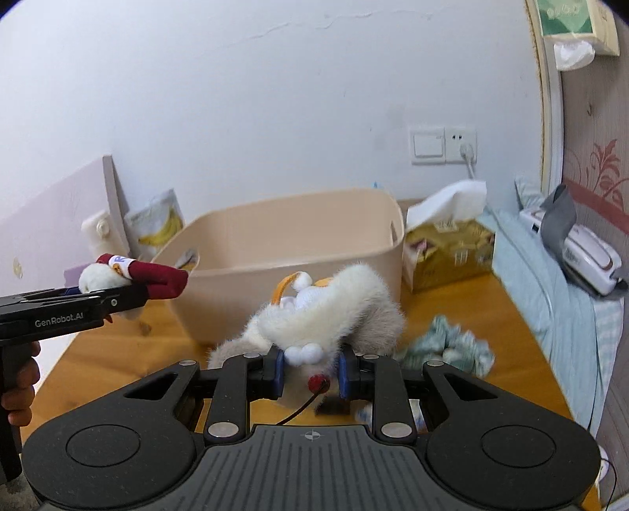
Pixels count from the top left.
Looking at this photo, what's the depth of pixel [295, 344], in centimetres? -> 11.6cm.
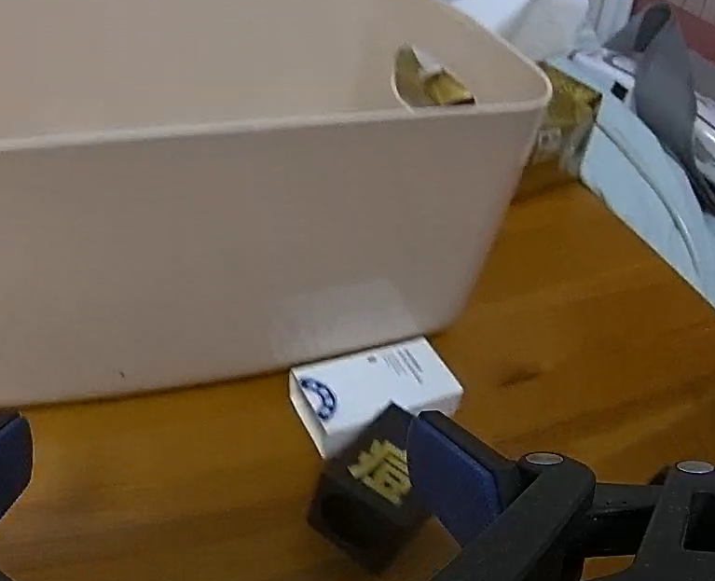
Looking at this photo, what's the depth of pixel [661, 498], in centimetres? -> 8.9cm.
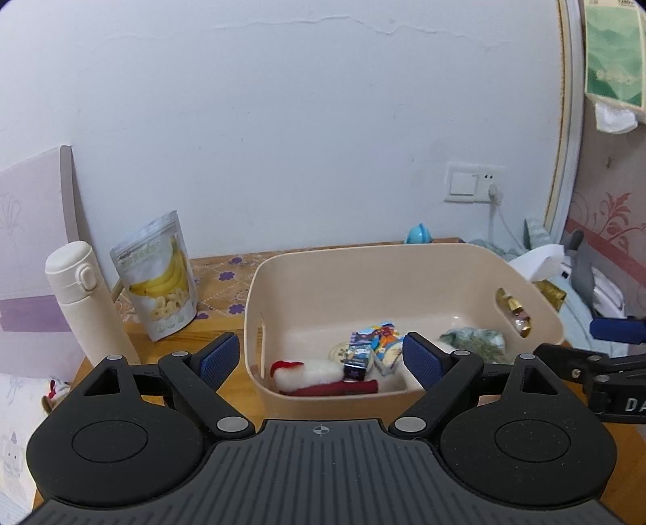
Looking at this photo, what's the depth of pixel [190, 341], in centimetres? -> 37.5cm.
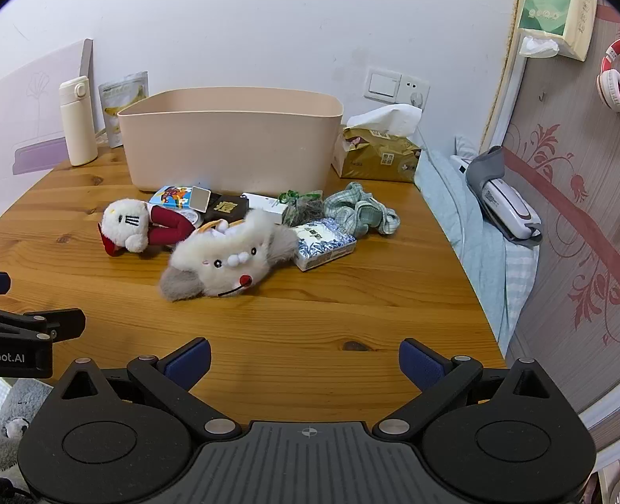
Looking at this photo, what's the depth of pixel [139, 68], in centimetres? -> 58.7cm.
